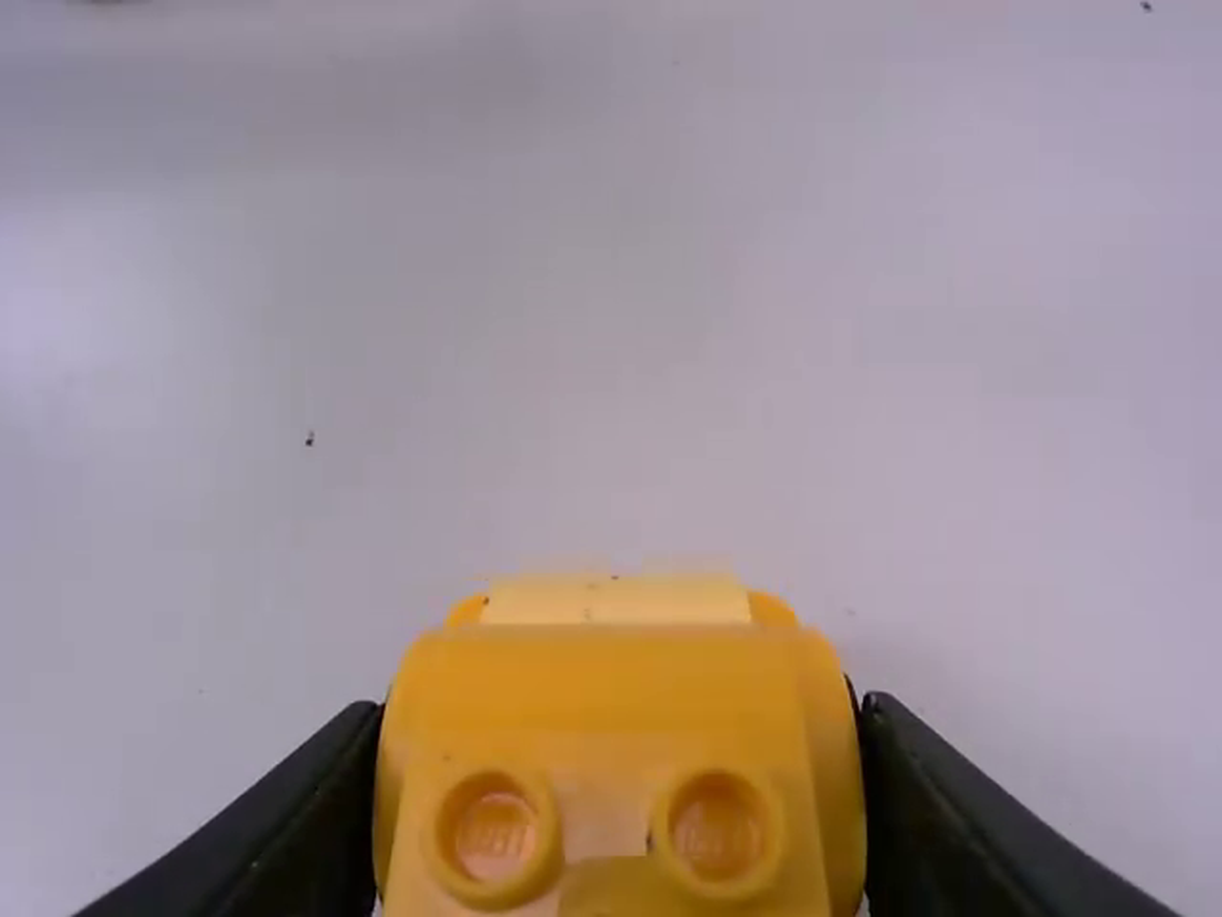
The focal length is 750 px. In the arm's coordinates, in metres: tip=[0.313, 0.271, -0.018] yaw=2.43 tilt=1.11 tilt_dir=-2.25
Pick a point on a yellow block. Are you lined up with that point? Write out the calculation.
Yellow block: at (652, 763)
Spot straight below the gripper: (618, 742)
Gap right in the image ≈ 0.005 m
Gap up in the image ≈ -0.012 m
Image right, in the arm's axes = (cos(yaw), sin(yaw)) = (cos(2.43), sin(2.43)) = (-0.757, 0.653)
Image up, in the arm's axes = (-sin(yaw), cos(yaw)) = (-0.653, -0.757)
Move = gap right × image right + gap up × image up = 0.005 × (-0.757, 0.653) + (-0.012) × (-0.653, -0.757) = (0.004, 0.012) m
New position = tip + move = (0.313, 0.271) + (0.004, 0.012) = (0.317, 0.283) m
Distance to move = √(0.004² + 0.012²) = 0.013 m
Lined up (within 0.02 m)? 0.013 < 0.02, so yes
